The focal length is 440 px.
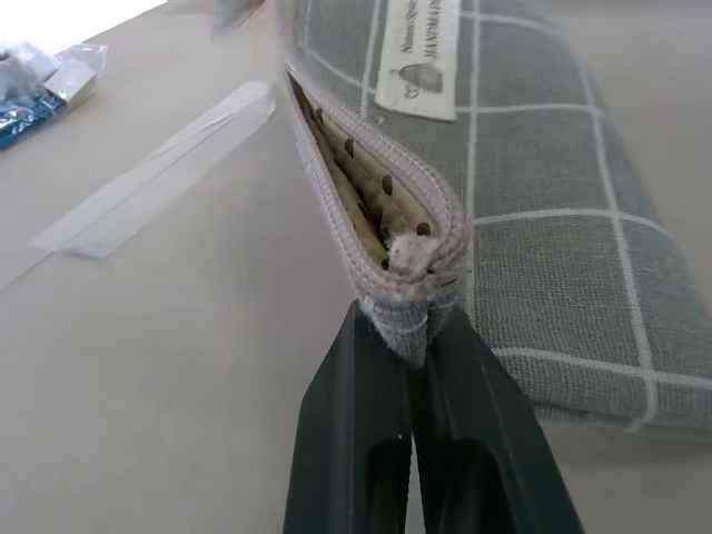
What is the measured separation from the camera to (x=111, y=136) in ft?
0.951

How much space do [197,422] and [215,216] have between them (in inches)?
3.93

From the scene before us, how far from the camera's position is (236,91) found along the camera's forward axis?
0.297 meters

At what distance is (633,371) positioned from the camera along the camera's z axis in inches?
3.34

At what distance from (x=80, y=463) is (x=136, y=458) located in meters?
0.017

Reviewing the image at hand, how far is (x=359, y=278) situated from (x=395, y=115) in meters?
0.084

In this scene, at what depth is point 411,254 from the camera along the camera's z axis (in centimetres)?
6.3

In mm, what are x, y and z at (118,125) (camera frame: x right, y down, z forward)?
(-166, -100, 303)

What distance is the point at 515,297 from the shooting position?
98 millimetres

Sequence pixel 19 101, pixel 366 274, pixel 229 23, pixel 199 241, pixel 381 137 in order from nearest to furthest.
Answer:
1. pixel 366 274
2. pixel 381 137
3. pixel 199 241
4. pixel 19 101
5. pixel 229 23

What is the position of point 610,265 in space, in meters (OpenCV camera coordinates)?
(0.060, -0.001, 0.102)

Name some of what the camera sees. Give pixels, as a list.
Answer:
- clear strip [156,170]

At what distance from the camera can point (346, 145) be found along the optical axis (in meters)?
0.095

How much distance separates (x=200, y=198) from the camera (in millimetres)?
207

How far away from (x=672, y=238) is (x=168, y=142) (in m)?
0.254

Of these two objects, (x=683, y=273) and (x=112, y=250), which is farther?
(x=112, y=250)

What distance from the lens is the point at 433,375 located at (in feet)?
0.213

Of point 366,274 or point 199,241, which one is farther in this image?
point 199,241
